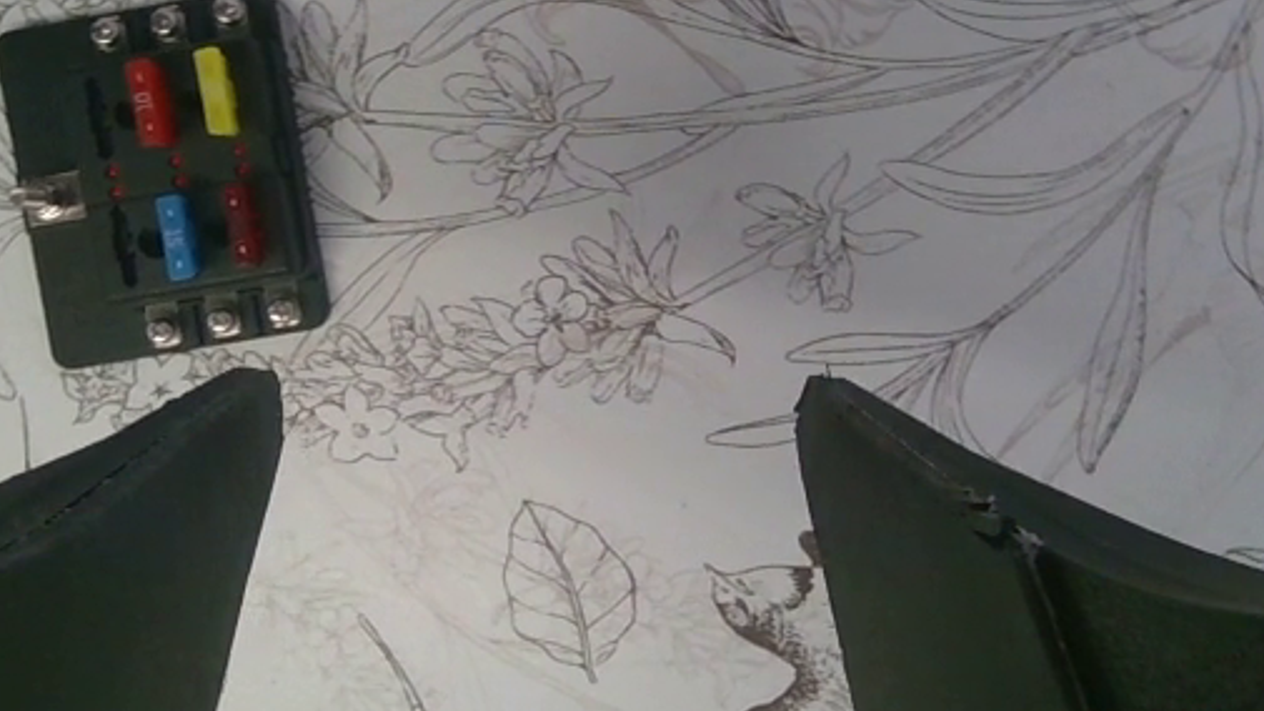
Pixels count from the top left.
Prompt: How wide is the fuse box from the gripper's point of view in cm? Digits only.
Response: 7.3

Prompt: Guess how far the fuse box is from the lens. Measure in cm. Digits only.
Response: 21.9

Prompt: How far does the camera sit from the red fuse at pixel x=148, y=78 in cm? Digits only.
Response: 21.6

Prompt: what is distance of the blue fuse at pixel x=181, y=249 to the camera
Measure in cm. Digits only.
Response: 21.9

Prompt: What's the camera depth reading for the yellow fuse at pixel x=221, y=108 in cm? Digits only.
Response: 21.8

